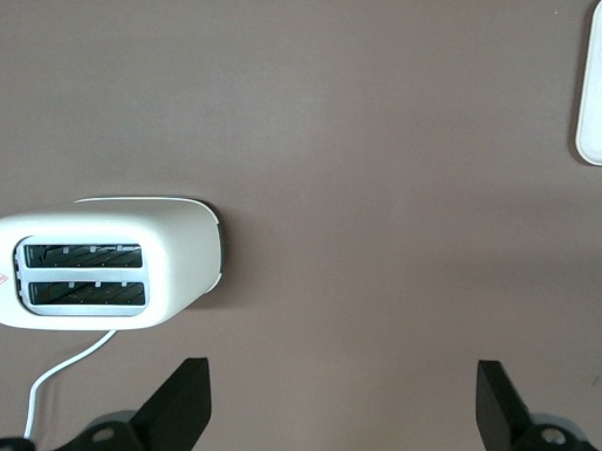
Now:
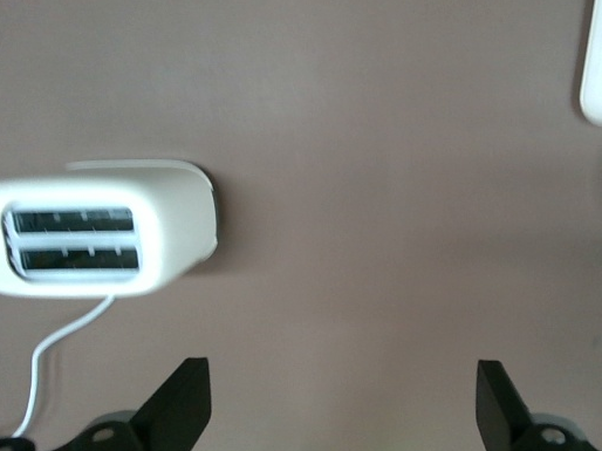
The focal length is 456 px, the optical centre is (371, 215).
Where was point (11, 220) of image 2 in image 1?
[22, 254]
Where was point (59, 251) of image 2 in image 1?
[66, 282]
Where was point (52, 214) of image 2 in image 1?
[61, 248]
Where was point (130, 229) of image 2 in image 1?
[138, 263]
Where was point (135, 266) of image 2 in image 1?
[142, 300]
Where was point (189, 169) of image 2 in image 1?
[196, 204]
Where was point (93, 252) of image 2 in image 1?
[99, 284]
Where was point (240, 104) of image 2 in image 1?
[248, 143]
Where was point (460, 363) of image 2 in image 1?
[463, 401]
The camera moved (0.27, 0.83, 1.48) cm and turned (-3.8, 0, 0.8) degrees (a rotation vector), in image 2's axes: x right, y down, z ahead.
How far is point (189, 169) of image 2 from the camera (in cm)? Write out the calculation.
Match in image 1: (196, 204)
Lens distortion: small
Corrected for the turn = (196, 204) rotated by (3.8, 0, -0.8) degrees = (195, 176)
Shift in y = 176 - 169 = 7 px, too small to triangulate
Depth by eye ≈ 59.6 cm
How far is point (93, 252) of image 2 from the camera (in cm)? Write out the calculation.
Match in image 1: (99, 284)
Lens distortion: small
Corrected for the turn = (99, 284) rotated by (3.8, 0, -0.8) degrees = (102, 257)
Shift in x = 102 - 93 = 9 px, too small to triangulate
Depth by eye ≈ 51.0 cm
